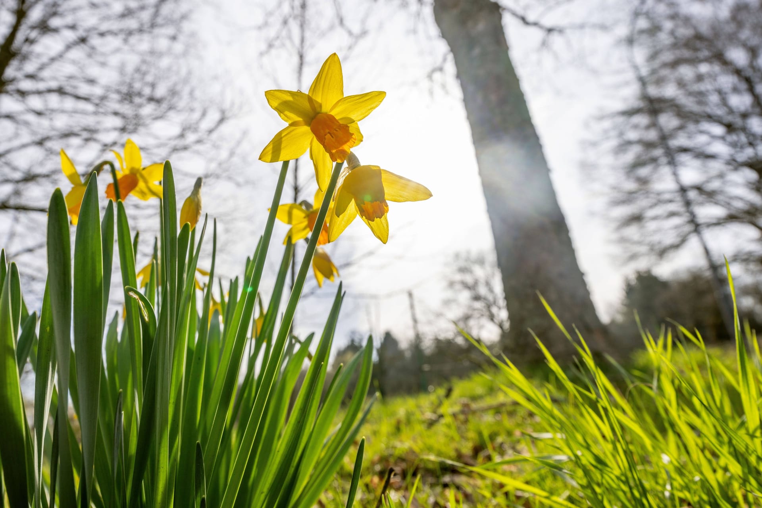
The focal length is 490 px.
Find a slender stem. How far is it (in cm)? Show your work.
Pixel: (308, 254)
Edge pixels: (279, 334), (339, 162)
Apparent size = √((339 - 279)² + (334 - 162)²) = 182 px
Physical size ≈ 8.2 cm
Depth = focal length · physical size / apparent size = 490 · 8.2 / 182 = 22.1 cm
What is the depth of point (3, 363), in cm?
19.2
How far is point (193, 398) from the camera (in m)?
0.267
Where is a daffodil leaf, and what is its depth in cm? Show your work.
Pixel: (129, 301)
Edge pixels: (120, 201), (141, 401)
Apparent size = √((141 - 120)² + (401 - 201)²) = 201 px
Physical size ≈ 10.8 cm
Depth = focal length · physical size / apparent size = 490 · 10.8 / 201 = 26.3 cm
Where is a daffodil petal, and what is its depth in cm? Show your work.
Pixel: (328, 84)
Edge pixels: (322, 111), (334, 53)
Apparent size = √((334 - 322)² + (111 - 53)²) = 59 px
Physical size ≈ 3.0 cm
Depth = focal length · physical size / apparent size = 490 · 3.0 / 59 = 24.9 cm
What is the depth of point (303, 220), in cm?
32.6
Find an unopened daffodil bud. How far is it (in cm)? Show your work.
Pixel: (192, 206)
Edge pixels: (181, 227), (200, 177)
Apparent size = √((200 - 181)² + (227 - 177)²) = 53 px
Physical size ≈ 3.3 cm
Depth = focal length · physical size / apparent size = 490 · 3.3 / 53 = 30.5 cm
